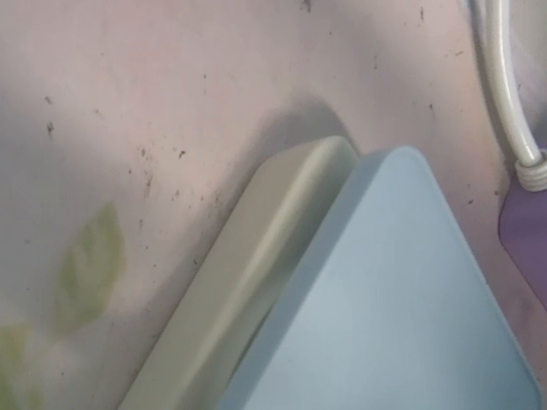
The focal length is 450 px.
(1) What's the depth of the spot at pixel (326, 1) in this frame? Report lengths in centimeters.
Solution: roughly 16 cm
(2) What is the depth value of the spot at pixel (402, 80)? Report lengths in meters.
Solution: roughly 0.19 m
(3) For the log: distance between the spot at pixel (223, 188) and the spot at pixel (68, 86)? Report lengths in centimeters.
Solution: roughly 5 cm
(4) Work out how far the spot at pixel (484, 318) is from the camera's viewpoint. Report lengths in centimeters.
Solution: roughly 16 cm
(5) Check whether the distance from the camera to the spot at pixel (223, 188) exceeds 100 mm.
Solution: yes
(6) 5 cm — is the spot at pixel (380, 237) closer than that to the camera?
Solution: no
